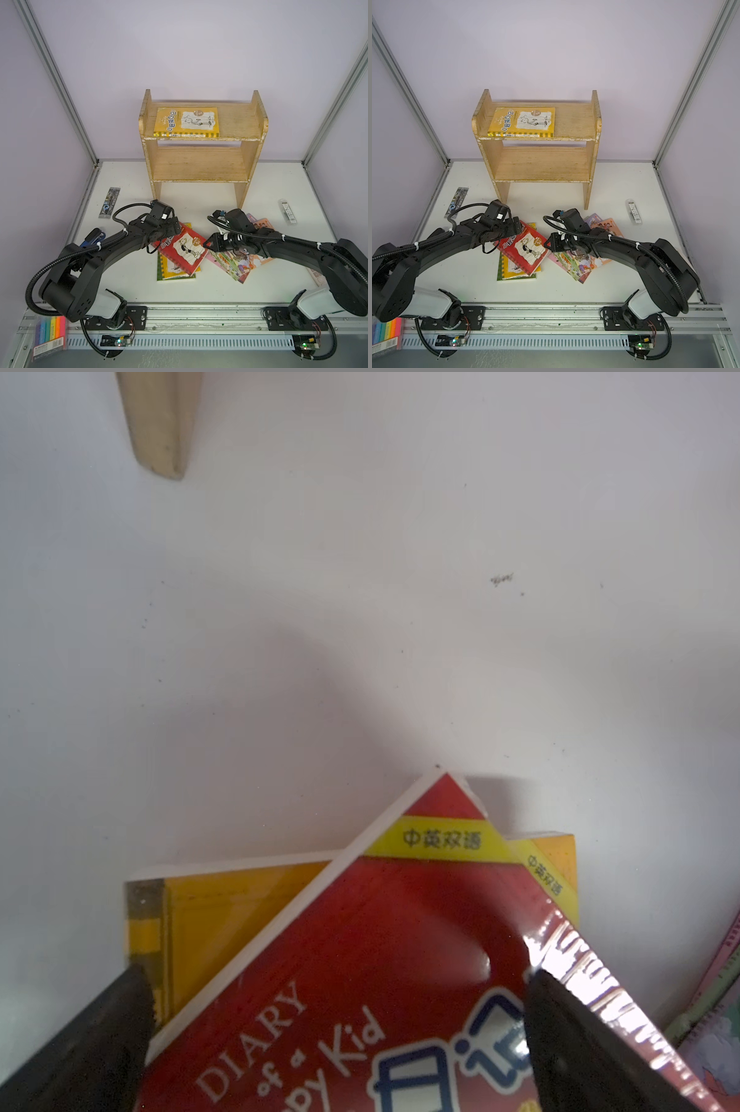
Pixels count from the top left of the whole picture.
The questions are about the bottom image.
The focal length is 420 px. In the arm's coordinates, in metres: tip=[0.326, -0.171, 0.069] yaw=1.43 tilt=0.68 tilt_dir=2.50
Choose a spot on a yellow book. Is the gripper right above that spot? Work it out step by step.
Yellow book: at (225, 917)
Spot straight below the gripper: (328, 973)
Error right in the picture ≈ -0.024 m
Error up in the picture ≈ 0.011 m
Picture right, in the arm's axes = (cos(yaw), sin(yaw)) = (cos(1.43), sin(1.43)) = (0.140, 0.990)
Picture up, in the arm's axes = (-sin(yaw), cos(yaw)) = (-0.990, 0.140)
Move = error right × picture right + error up × picture up = -0.024 × (0.140, 0.990) + 0.011 × (-0.990, 0.140) = (-0.014, -0.022) m
Goal = tip + move = (0.326, -0.171) + (-0.014, -0.022) = (0.312, -0.193) m
Distance to move = √((-0.014)² + (-0.022)²) = 0.026 m
Lined up (within 0.02 m)? 0.026 ≥ 0.02, so no
